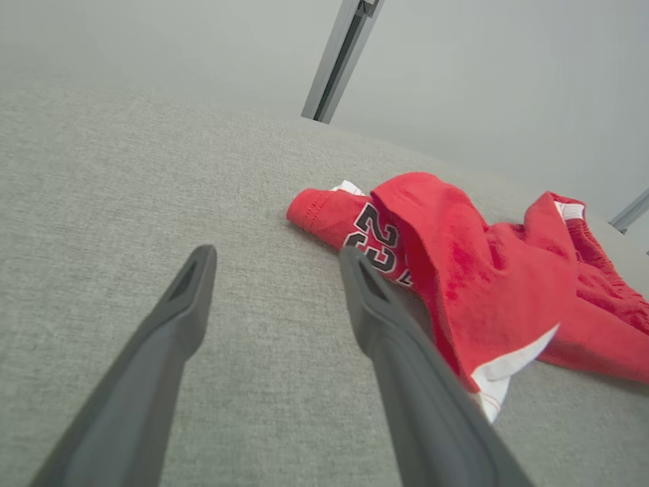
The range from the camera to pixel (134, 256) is 15.8 centimeters.
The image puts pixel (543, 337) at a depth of 19.6 centimeters.
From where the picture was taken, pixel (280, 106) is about 69.3 centimeters away.
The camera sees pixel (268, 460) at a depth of 12.7 centimeters.
